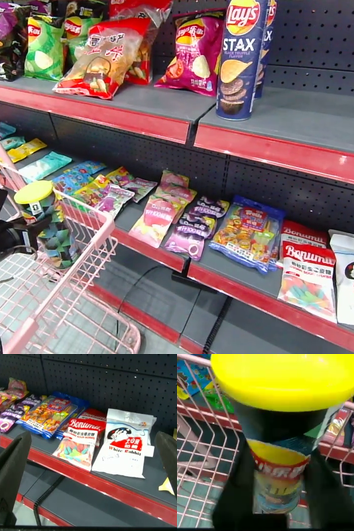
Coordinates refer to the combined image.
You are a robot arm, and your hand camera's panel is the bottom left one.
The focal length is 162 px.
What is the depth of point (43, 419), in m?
0.575
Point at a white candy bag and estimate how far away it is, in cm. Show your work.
Position in the image: (125, 442)
Edges: (104, 440), (153, 448)
Span in pixels = √((153 - 104)² + (448 - 440)²) = 50 px
True span ≈ 14.4 cm
Depth = focal length · true span / span in pixels = 162 · 14.4 / 50 = 46.7 cm
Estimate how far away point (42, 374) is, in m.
0.696
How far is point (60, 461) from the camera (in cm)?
49.0
